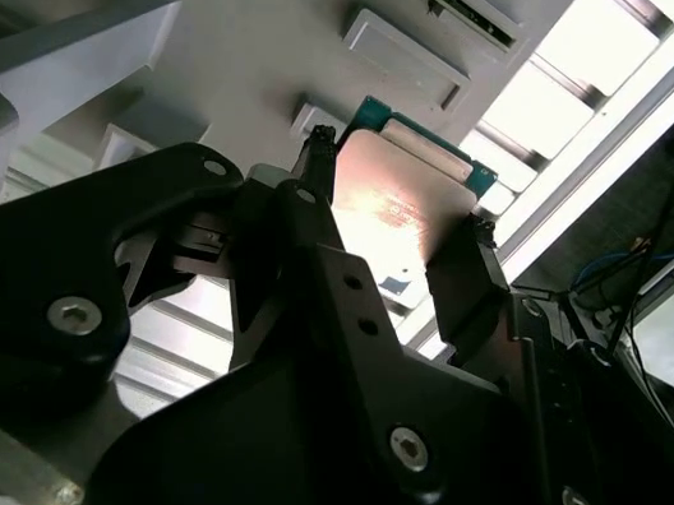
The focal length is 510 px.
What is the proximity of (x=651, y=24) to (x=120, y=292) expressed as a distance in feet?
0.814

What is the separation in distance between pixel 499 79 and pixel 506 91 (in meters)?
0.011

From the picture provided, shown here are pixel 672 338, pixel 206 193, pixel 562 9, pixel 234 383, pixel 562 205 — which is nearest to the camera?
pixel 234 383

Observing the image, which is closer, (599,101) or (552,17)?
(552,17)

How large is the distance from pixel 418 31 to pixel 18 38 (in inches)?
5.93

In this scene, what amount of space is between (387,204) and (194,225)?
6.1 cm

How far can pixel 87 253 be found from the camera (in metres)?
0.075

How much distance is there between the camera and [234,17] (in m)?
0.218

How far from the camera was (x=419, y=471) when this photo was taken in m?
0.061

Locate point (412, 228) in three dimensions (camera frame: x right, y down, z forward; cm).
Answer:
(2.3, -0.7, 14.9)

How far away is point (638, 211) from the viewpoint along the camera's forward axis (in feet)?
3.953

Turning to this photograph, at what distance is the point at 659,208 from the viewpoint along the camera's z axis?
119.8 cm

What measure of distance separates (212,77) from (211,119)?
0.020 metres

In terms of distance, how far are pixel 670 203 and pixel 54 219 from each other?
137.5cm

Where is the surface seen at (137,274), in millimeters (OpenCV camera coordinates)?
(-37, 4, 95)

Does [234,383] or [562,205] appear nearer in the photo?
[234,383]

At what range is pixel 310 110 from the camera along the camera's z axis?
228 millimetres

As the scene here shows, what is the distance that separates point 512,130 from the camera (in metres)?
0.246

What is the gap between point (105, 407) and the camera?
0.067 m

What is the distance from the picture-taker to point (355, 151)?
13.6 cm

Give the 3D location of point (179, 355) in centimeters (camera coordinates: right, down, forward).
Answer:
(-10.6, 6.9, 34.7)

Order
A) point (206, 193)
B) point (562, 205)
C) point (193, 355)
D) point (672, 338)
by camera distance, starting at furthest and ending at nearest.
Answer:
1. point (672, 338)
2. point (193, 355)
3. point (562, 205)
4. point (206, 193)

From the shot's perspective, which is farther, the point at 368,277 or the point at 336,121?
the point at 336,121
